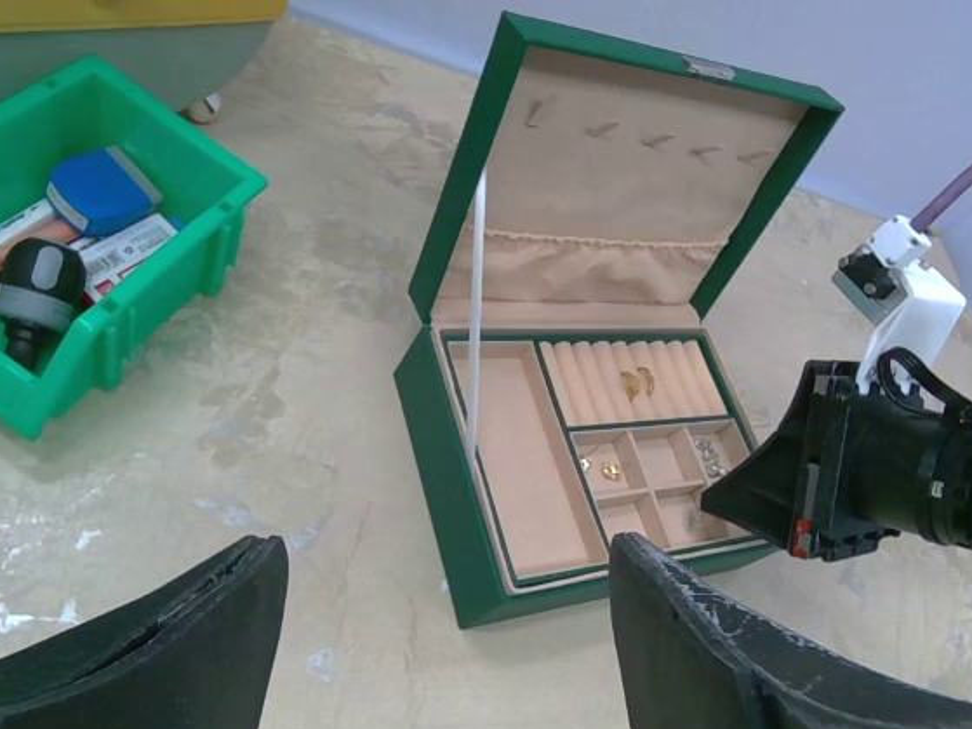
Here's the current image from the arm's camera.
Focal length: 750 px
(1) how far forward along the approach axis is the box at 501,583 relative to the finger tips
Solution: That'd be 12.0 cm.
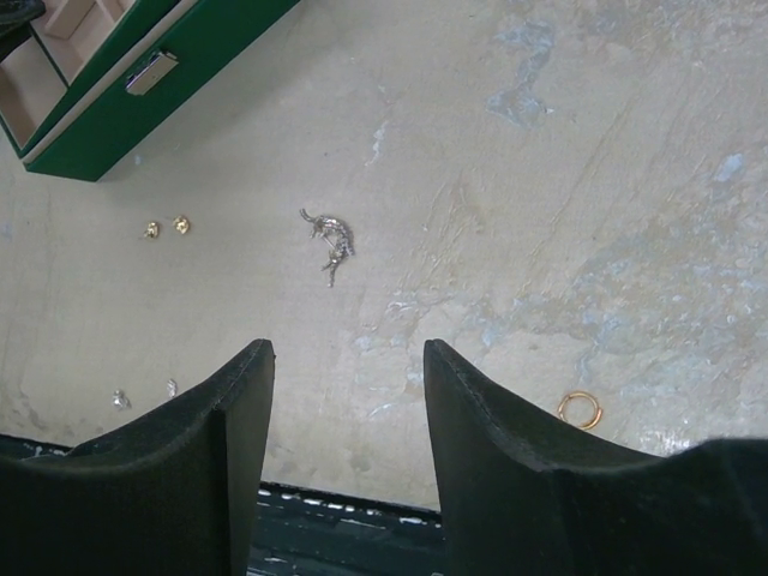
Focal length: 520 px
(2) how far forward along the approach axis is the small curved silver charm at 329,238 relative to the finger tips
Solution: That'd be 16.0 cm.
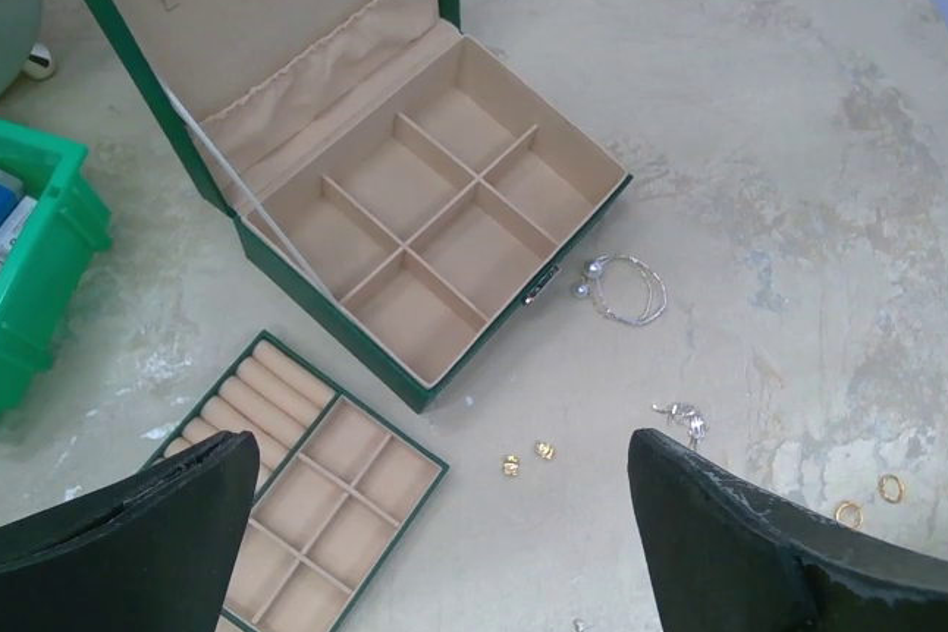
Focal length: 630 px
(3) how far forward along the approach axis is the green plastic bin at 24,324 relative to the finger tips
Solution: That'd be 17.3 cm.
